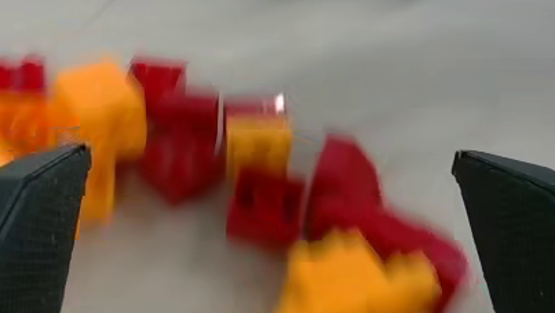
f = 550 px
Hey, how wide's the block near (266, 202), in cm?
About 3.0 centimetres
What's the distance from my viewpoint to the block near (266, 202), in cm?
About 23.3 centimetres
